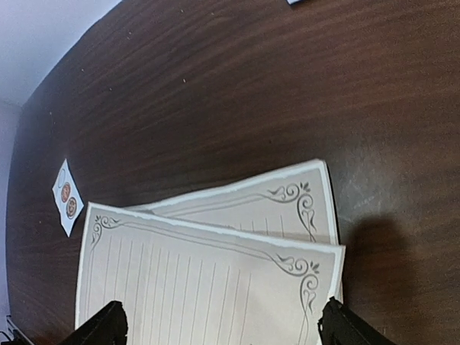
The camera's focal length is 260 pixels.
With respect to the gripper tips, the lateral displacement of the paper at <211, 295> is 8 mm left.
Ignoring sideways offset, the paper at <211, 295> is ahead of the fingertips along the gripper's pointing direction by 79 mm.
